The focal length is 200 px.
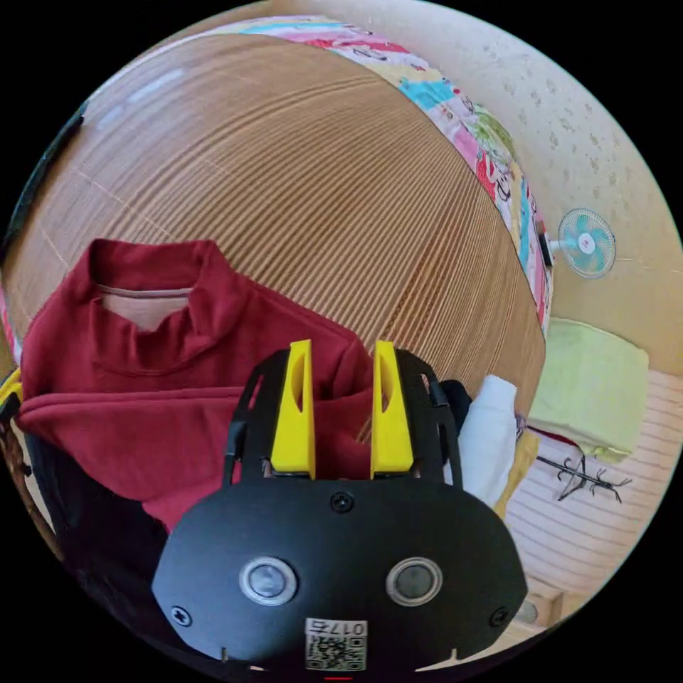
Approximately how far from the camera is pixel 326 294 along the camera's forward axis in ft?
0.786

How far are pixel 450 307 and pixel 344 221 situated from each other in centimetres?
24.9

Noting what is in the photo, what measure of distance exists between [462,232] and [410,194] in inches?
6.37

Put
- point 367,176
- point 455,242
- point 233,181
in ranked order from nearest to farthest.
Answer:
point 233,181 < point 367,176 < point 455,242

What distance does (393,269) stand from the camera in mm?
279

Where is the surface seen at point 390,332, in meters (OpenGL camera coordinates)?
(0.072, 0.023, -0.287)

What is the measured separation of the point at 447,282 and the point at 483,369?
0.259m

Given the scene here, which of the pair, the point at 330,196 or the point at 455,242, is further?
the point at 455,242

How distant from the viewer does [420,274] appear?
304 mm

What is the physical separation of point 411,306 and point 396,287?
0.042m

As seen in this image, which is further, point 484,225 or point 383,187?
point 484,225

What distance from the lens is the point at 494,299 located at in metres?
0.435

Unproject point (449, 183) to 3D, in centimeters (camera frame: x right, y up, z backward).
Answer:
(25.5, 38.4, -33.0)

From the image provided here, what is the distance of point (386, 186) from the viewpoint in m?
0.260

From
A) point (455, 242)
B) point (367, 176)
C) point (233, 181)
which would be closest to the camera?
point (233, 181)

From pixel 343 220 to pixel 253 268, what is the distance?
137mm

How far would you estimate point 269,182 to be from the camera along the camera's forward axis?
0.621 feet

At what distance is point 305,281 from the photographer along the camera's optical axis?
226 mm

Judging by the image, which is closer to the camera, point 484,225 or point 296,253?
point 296,253

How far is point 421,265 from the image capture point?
0.305 m

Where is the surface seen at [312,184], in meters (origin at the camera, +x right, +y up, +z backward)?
(-0.038, 0.218, -0.213)

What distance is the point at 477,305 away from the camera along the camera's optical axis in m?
0.394

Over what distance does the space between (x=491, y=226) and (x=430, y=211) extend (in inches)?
12.25
